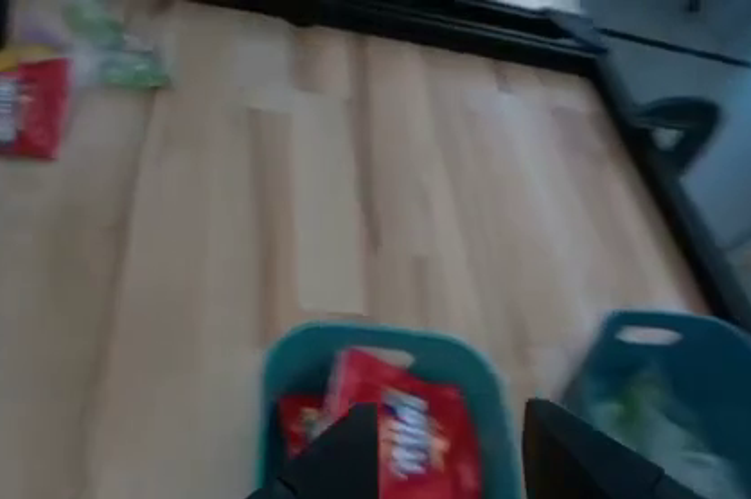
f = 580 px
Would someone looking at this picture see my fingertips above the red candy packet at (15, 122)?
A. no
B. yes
A. no

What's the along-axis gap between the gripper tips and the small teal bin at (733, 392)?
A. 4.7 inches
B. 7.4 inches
B. 7.4 inches

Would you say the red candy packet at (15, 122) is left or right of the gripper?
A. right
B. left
B. left

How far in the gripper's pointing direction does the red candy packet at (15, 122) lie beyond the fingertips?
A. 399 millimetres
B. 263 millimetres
B. 263 millimetres

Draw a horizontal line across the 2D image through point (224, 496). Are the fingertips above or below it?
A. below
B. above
B. above

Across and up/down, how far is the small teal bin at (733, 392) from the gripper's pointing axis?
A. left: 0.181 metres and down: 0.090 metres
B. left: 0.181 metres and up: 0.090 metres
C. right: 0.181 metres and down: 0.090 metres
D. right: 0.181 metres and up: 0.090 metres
C. right: 0.181 metres and down: 0.090 metres

